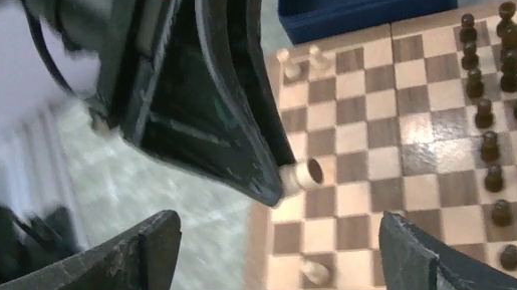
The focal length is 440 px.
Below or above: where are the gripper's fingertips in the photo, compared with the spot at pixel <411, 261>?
above
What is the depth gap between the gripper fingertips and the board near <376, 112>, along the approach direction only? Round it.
22cm
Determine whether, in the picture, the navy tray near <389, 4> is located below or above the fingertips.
above
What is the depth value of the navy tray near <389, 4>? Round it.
43cm
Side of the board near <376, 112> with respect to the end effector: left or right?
right
